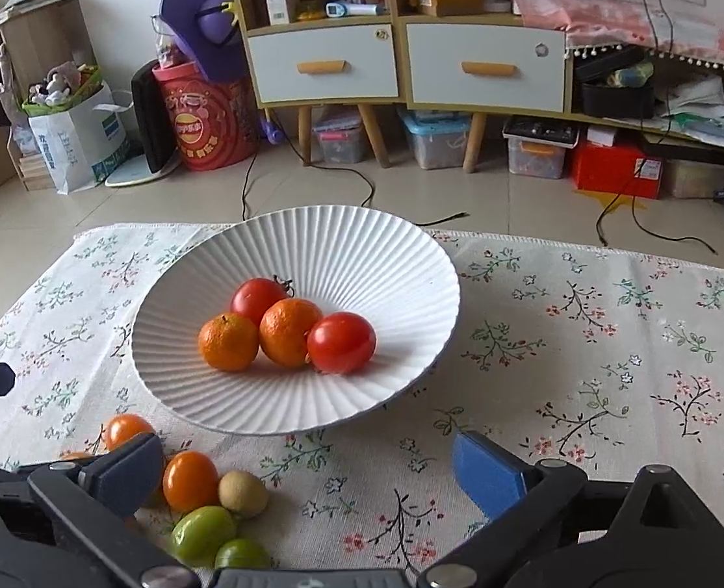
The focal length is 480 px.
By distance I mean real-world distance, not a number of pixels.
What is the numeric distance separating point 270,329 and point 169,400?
7.1cm

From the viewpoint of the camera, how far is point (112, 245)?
0.460m

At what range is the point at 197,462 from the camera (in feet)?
0.748

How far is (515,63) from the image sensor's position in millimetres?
951

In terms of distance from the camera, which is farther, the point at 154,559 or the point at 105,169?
the point at 105,169

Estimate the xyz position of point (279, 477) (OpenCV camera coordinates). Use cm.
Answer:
(-4.3, 9.8, 24.3)

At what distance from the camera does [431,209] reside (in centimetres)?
107.4

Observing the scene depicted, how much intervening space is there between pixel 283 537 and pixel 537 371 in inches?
7.07

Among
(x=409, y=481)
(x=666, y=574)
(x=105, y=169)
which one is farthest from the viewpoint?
(x=105, y=169)

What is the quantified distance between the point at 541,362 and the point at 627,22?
3.167 feet

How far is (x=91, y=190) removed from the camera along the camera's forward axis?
4.679 ft

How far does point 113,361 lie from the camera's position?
32.2cm

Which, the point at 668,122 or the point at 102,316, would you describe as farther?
the point at 668,122

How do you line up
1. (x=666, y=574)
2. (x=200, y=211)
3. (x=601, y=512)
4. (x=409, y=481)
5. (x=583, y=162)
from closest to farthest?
(x=666, y=574) → (x=601, y=512) → (x=409, y=481) → (x=583, y=162) → (x=200, y=211)

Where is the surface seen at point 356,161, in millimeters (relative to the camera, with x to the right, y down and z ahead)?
(-10, -355, 1267)

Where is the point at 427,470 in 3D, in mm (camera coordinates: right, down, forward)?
(35, 90, 238)

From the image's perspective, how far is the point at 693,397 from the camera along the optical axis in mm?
252

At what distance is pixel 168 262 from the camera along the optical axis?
41.0 cm

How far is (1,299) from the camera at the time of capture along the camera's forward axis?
39.99 inches

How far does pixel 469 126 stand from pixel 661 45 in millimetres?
528

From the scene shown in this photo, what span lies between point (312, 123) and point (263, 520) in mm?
1161

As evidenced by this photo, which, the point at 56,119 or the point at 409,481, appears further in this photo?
the point at 56,119

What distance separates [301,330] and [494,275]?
161mm
